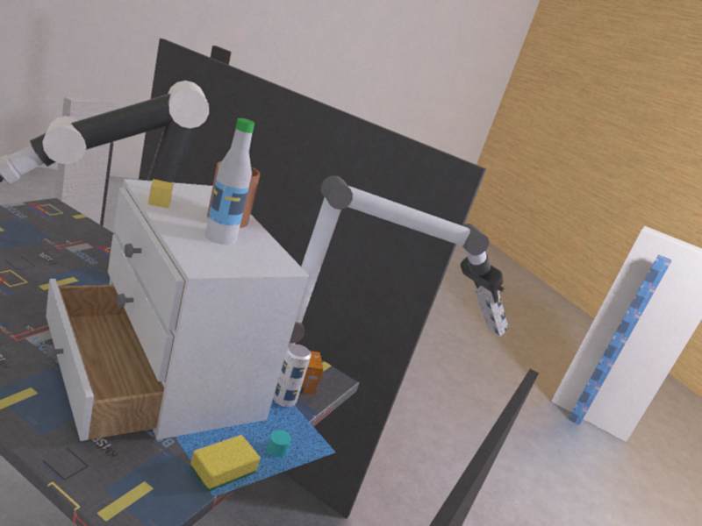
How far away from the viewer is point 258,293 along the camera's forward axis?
3.377ft

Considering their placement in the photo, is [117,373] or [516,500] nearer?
[117,373]

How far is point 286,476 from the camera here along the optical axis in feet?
6.82

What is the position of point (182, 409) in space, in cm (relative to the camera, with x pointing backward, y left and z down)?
(-106.8, 31.1, 27.0)

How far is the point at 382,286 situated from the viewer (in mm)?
1717

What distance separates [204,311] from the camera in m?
0.99

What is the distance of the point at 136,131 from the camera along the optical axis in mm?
1379

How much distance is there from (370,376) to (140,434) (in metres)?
0.86

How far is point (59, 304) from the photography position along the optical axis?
1172 mm

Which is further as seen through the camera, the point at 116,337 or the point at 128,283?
the point at 116,337

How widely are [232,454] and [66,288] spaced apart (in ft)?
1.80

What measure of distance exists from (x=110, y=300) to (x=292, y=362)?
46.7 cm

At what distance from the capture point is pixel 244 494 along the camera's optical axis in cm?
195.5

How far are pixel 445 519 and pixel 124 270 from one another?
806mm

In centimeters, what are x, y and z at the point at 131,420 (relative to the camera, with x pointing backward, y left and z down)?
(-104.0, 39.4, 28.2)

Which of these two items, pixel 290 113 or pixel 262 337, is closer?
pixel 262 337

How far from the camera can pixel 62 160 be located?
136.6cm
